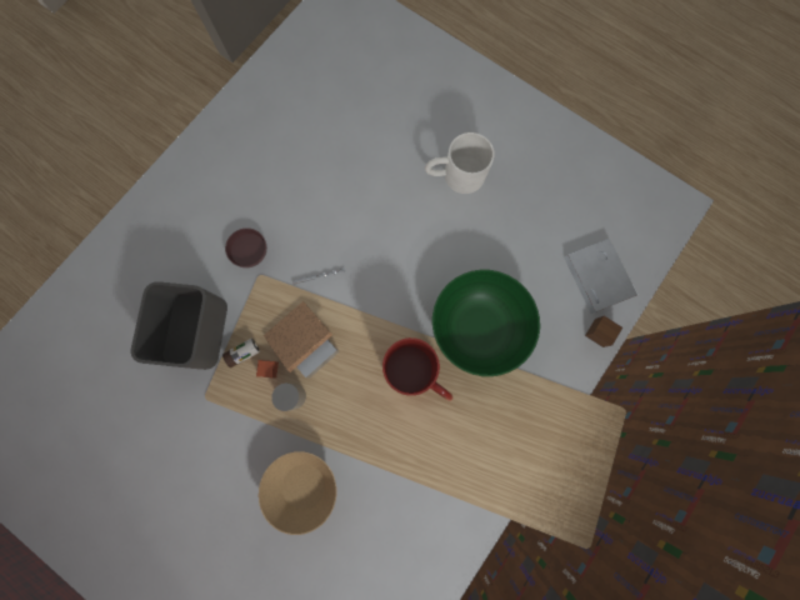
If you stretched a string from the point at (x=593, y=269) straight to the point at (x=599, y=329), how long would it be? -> 10.2 cm
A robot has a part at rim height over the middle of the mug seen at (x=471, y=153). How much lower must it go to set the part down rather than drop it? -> 6.5 cm
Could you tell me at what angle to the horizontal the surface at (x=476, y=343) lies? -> 3 deg
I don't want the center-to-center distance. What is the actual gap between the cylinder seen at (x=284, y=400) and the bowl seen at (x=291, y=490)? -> 5.9 cm
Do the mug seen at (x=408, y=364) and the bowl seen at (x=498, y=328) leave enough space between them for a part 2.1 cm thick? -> No
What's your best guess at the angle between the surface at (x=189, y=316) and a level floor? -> 0 deg
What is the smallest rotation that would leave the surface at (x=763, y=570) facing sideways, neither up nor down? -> 0 deg
